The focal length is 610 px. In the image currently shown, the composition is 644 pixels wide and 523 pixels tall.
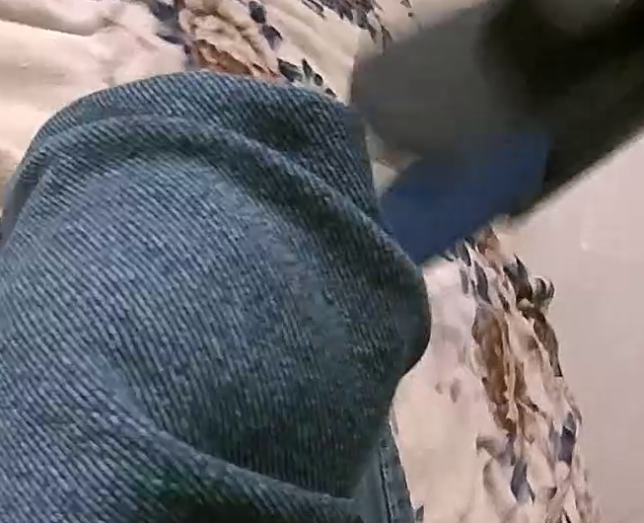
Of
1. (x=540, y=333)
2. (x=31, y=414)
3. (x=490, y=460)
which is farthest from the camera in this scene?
(x=540, y=333)

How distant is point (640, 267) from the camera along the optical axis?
2.655 feet

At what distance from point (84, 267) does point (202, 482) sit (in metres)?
0.036

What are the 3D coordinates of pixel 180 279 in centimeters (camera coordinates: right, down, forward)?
(-2.0, 0.3, 8.5)

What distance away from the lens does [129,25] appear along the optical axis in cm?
32.7

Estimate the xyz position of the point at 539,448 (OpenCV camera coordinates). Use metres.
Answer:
(0.245, 0.189, 0.605)

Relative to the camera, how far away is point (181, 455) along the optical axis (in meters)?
0.077

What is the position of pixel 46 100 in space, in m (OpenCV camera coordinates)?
(-0.124, -0.080, 0.255)

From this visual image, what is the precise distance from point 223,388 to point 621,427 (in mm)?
881

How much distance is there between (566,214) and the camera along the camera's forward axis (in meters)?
0.863

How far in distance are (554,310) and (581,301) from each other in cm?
4.4

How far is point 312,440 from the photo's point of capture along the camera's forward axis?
0.314ft

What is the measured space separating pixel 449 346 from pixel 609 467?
1.665 feet

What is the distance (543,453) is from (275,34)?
1.635 feet

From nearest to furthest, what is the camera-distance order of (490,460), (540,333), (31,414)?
(31,414)
(490,460)
(540,333)

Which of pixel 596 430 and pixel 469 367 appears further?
pixel 596 430

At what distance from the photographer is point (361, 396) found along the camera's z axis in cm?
10.3

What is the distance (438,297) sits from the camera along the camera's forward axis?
0.502m

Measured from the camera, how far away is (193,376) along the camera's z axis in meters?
0.082

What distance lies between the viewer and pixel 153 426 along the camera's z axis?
78mm

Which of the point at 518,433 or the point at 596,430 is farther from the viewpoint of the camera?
the point at 596,430

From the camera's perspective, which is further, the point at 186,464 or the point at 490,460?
the point at 490,460
